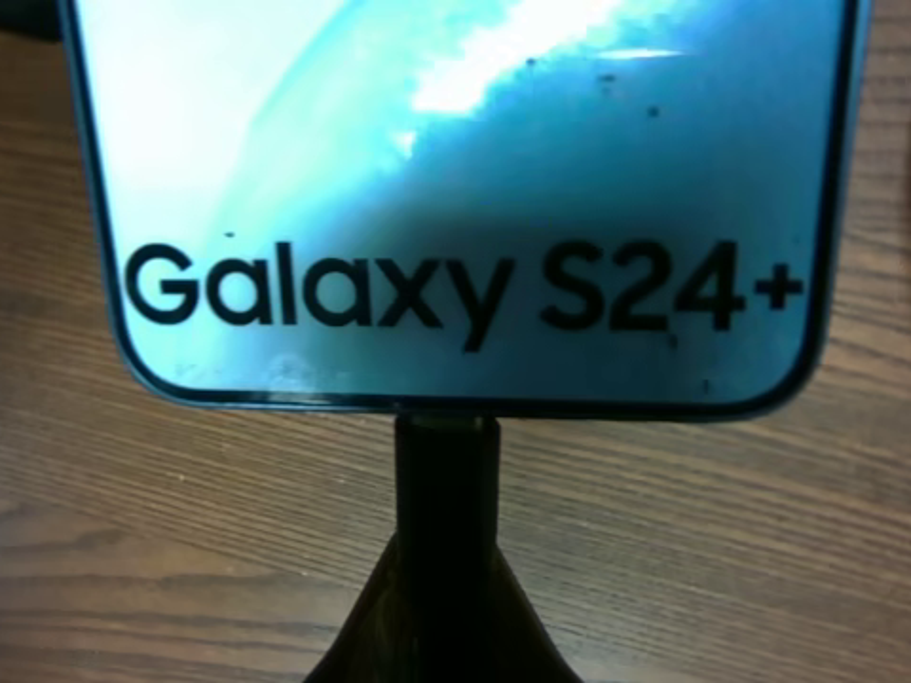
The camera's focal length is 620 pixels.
(1) Determine the lateral and vertical displacement of the end effector required to align it with the phone at pixel (462, 205) in the gripper's own frame. Roughly is fine.
Solution: Right 0 inches, then up 2 inches.
(2) How far does the phone at pixel (462, 205) lie from the point of view of this shot? Roughly is fine.
Solution: ~2 inches.
